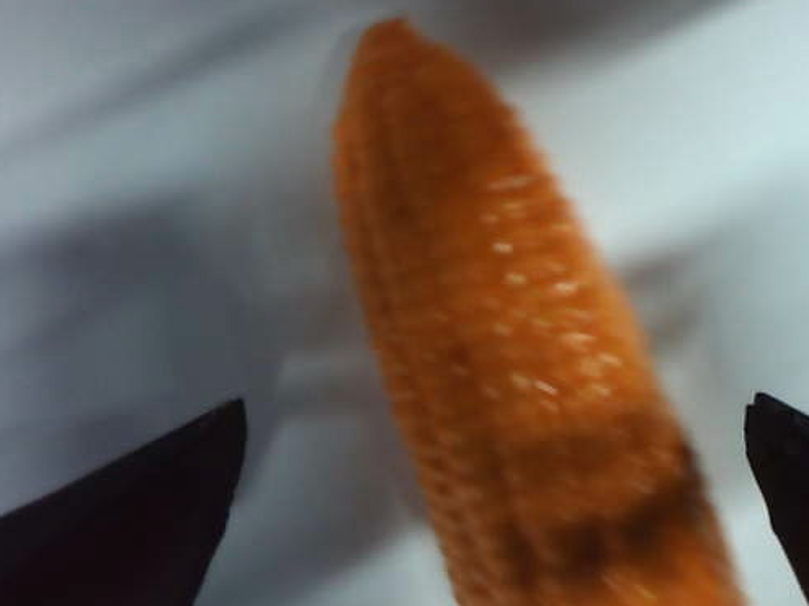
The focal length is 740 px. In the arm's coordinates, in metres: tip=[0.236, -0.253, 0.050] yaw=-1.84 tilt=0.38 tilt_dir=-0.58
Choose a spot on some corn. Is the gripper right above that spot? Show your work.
Corn: pixel (572, 516)
Going straight down, the gripper lands at: (498, 422)
Error right in the image: about 0.008 m
Error up in the image: about -0.009 m
Image right, in the arm's axes = (cos(yaw), sin(yaw)) = (cos(-1.84), sin(-1.84)) = (-0.266, -0.964)
Image up, in the arm's axes = (-sin(yaw), cos(yaw)) = (0.964, -0.266)
Move = error right * image right + error up * image up = 0.008 * (-0.266, -0.964) + (-0.009) * (0.964, -0.266) = (-0.011, -0.005) m
Goal = tip + move = (0.236, -0.253) + (-0.011, -0.005) = (0.225, -0.258) m
Length of the move = sqrt((-0.011)^2 + (-0.005)^2) = 0.012 m
Lined up (within 0.02 m)? 0.012 < 0.02, so yes
